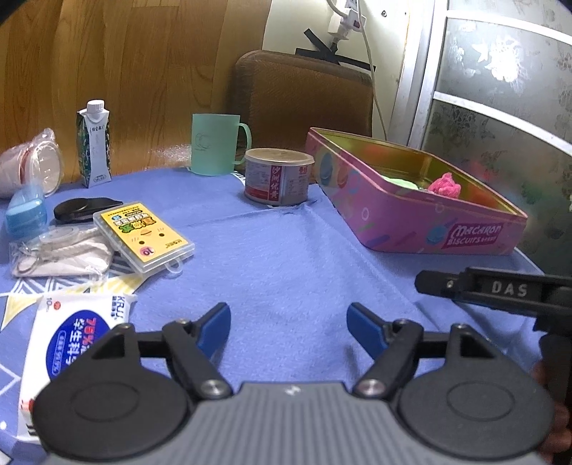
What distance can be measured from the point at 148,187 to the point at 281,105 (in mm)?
302

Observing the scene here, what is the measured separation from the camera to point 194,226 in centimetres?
23.8

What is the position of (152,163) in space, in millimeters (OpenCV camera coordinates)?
(-246, -146, 406)

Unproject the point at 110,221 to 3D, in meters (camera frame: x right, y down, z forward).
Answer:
(-0.150, -0.020, 0.182)

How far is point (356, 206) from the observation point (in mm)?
270

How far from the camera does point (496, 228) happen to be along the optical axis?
0.269 meters

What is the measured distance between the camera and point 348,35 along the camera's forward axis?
17.16 inches

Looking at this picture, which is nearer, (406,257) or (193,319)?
(193,319)

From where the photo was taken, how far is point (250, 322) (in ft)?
0.515

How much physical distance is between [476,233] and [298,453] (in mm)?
321

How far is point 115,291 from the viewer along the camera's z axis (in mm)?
152

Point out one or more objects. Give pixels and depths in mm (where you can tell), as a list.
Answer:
- brown chair [304, 97]: 478 mm
- pale green cloth [400, 182]
- pink biscuit tin [411, 229]: 244 mm
- tin can [277, 177]: 291 mm
- wipes pack [72, 333]: 101 mm

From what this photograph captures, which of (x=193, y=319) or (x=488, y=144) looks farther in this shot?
(x=488, y=144)

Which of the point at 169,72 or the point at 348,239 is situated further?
the point at 169,72

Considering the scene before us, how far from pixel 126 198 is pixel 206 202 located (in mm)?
108

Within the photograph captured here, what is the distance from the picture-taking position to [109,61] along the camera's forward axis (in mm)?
287

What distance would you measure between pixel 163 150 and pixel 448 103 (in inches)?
26.64

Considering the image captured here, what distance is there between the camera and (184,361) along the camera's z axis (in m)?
0.068
